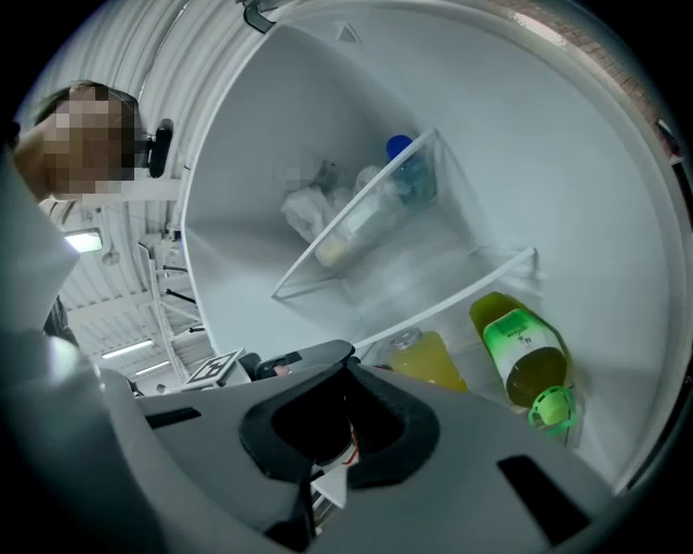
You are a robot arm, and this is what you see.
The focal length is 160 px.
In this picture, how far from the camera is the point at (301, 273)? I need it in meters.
From the viewpoint of this photo, the point at (301, 273) is 0.447 meters away.
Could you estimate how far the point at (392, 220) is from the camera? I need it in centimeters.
The z-distance from the camera to the point at (392, 220) is 37.5 centimeters.
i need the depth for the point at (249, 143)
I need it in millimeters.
The distance from the camera to the point at (249, 143) is 211 millimeters.
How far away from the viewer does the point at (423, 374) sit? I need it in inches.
The camera is separated from the point at (423, 374) by 8.7 inches.
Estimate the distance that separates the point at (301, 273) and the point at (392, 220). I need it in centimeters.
The segment joining the point at (301, 273) and the point at (392, 220) has a length of 27.8 centimeters.
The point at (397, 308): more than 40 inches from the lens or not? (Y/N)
N.
